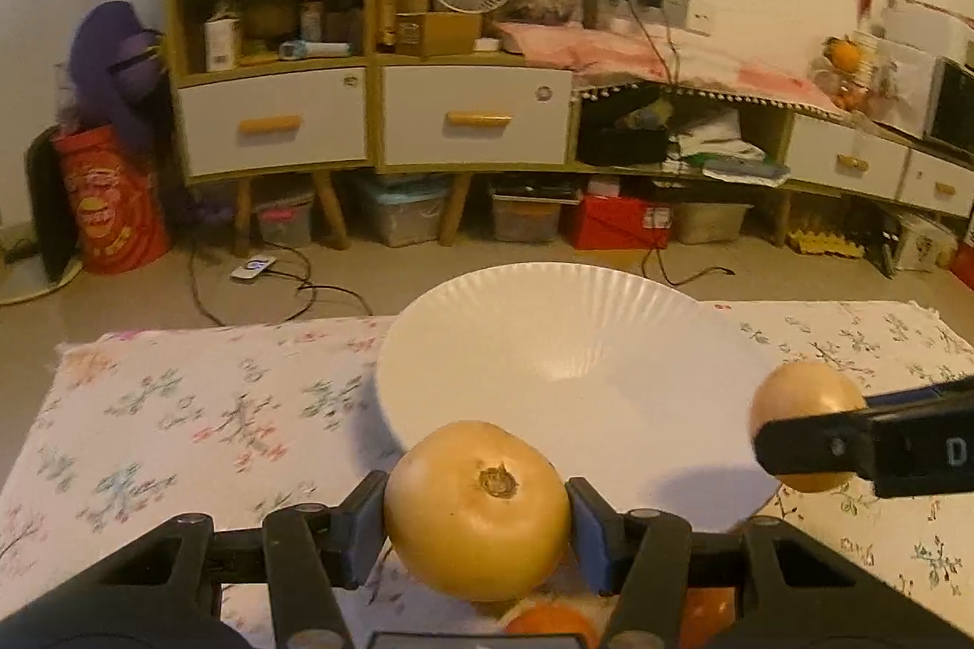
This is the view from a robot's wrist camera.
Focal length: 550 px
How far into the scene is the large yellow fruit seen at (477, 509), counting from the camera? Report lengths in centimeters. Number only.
12.7
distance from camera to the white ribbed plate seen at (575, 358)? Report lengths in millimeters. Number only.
319
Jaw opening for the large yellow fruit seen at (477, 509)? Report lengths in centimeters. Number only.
4.9
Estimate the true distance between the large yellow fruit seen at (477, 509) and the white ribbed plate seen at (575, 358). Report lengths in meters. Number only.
0.203
